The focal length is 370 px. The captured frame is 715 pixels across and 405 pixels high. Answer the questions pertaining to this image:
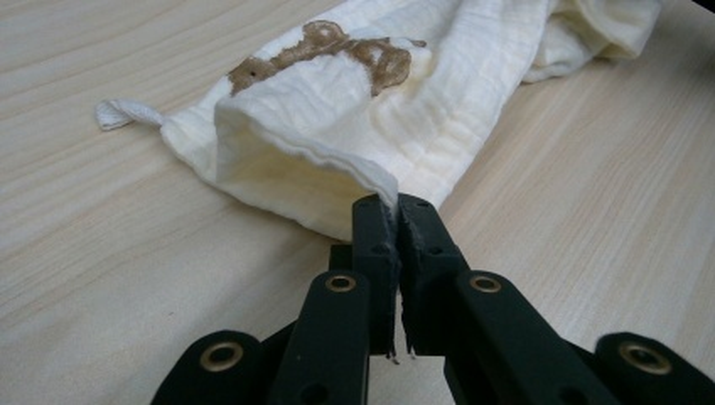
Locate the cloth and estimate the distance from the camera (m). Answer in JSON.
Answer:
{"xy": [403, 93], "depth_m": 0.158}

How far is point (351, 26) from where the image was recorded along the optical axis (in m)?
0.200

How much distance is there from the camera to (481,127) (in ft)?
0.515

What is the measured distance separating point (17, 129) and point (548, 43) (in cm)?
25.1

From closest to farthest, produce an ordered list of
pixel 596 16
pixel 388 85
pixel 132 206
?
pixel 132 206
pixel 388 85
pixel 596 16

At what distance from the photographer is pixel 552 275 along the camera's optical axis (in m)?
0.145

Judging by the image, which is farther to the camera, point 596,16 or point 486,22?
point 596,16

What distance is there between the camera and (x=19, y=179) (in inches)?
5.12

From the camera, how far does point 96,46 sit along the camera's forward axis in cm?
16.5

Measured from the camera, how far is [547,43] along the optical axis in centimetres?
20.0

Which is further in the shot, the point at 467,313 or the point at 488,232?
the point at 488,232

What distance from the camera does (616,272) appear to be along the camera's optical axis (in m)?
0.150

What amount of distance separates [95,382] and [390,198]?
0.328 ft

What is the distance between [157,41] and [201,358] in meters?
0.169

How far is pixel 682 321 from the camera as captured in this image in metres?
0.144

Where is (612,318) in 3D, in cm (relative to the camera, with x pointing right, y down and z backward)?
(9.8, 4.4, -14.0)

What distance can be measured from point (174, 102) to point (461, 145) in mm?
123

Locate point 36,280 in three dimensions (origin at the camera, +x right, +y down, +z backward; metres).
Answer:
(-0.102, 0.025, -0.115)
